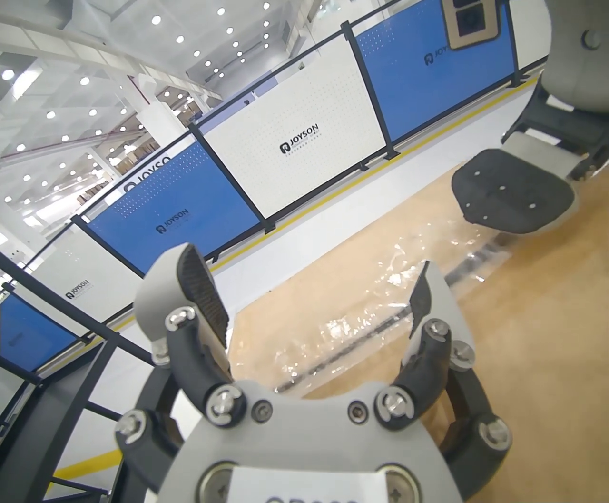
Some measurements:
How far back from the lens is the surface at (x=162, y=136)? (in cm) Reply in plain English.
378 cm, roughly.
How far back from the lens is the surface at (x=236, y=142)? (in cm) Reply in plain English.
206 cm, roughly.
How far back from the lens is the surface at (x=507, y=185)? (in cm) Reply in plain English.
12 cm, roughly.
How far back from the lens is the surface at (x=347, y=40)? (in cm) Reply in plain English.
179 cm, roughly.
How far back from the lens is the surface at (x=141, y=232)? (in cm) Reply in plain English.
224 cm, roughly.
